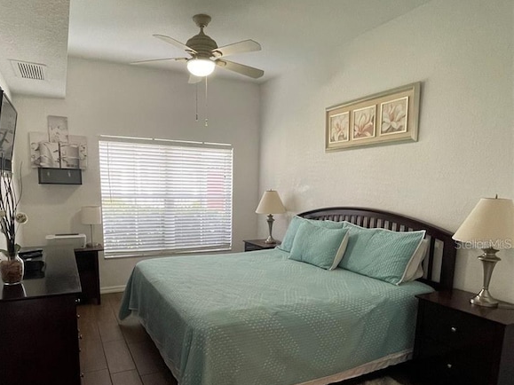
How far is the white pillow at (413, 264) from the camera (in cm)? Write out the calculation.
Edges: (424, 238), (404, 283)
Actual size ≈ 39.4 cm
Size in pixels = √((424 - 404)² + (283 - 238)²) = 49 px
Focal length ≈ 350 px
Distance from the camera = focal length · actual size / size in pixels = 350 · 39.4 / 49 = 281.4 cm
